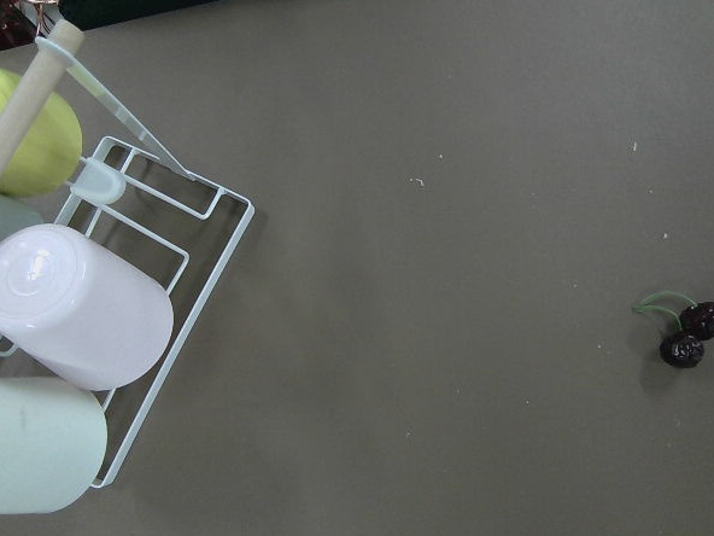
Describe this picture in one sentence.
A white wire rack holding several cups stands on the left of a plain grey-brown surface, with a pair of dark cherries on green stems at the right edge.

What is the direct line distance between the cup rack at [220, 271] and the point at [591, 332]?
11 in

depth from camera for the cup rack at [220, 271]
17 in

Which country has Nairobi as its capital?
Nairobi is the capital of Kenya.

how far is it the point at [417, 4] to the point at [520, 168]
6 in

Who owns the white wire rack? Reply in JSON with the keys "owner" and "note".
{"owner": null, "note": "The photo can't show who owns the rack."}

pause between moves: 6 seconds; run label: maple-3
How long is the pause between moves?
6 seconds

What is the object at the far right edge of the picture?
It looks like a pair of dark, wrinkled cherries on green stems.

